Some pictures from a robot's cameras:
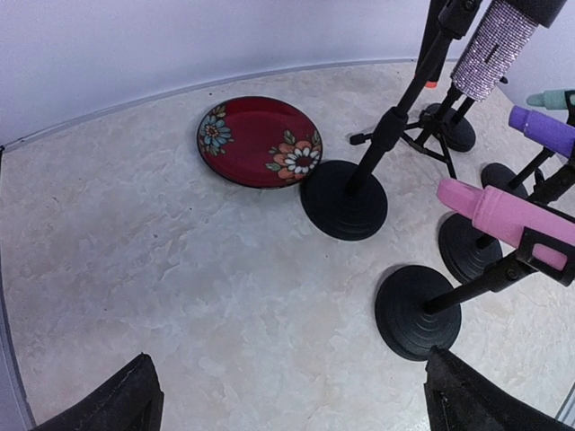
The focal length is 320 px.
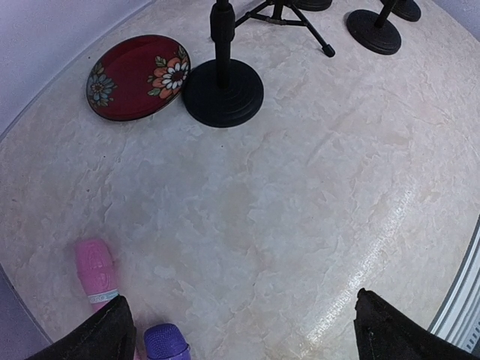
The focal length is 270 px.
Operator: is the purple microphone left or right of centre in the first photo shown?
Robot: Right.
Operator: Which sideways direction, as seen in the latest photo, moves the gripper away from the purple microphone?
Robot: Right.
